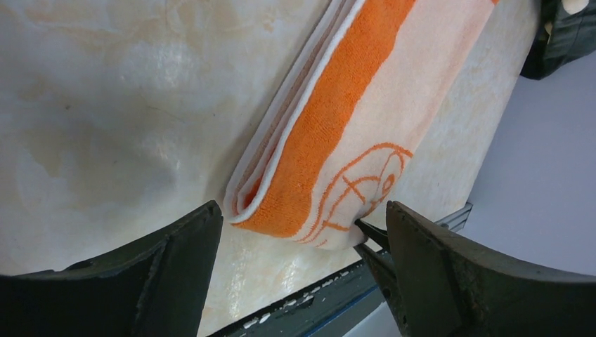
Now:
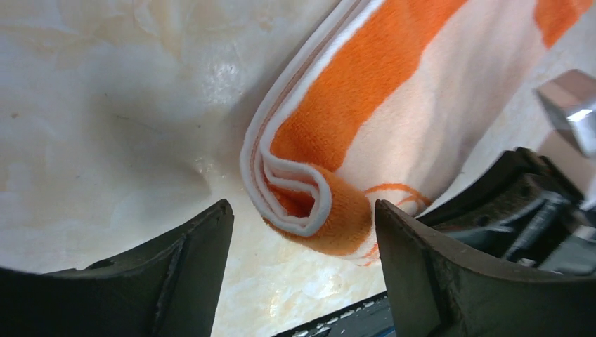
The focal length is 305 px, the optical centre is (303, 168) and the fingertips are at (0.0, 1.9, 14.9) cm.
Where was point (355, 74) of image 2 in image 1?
[348, 65]
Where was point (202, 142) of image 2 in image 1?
[216, 128]
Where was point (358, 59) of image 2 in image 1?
[350, 53]
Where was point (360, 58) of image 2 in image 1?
[352, 52]
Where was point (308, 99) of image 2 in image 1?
[315, 94]
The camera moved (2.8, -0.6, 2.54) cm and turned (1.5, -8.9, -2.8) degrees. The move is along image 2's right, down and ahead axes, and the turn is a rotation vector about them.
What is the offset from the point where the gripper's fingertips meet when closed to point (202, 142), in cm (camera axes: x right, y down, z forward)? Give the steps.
In image 1: (216, 128)
Lens distortion: small
With the camera's turn undone = (216, 128) rotated by (-1.5, 8.9, 2.8) degrees = (267, 134)
Parallax in x = 267 − 202 = 65 px
Pixels from centre = 267 − 303 = -36 px
Depth = (focal length × move right − pixels from centre × move ahead) / parallax = (305 × 2.8 − (-36) × 2.54) / 65 = (854 − (-91.44)) / 65 = 945.44 / 65 = 14.5 cm
Right of the camera = (x − centre x) × depth / focal length = (202 − 303) × 14.5 / 305 = -4.8 cm
Down from the camera = (y − centre y) × depth / focal length = (142 − 168) × 14.5 / 305 = -1.2 cm
Offset = (right, down, depth) − fingertips = (-4.8, -1.2, 14.5) − (0.0, 1.9, 14.9) = (-4.8, -3.1, -0.4) cm
Between the fingers? no
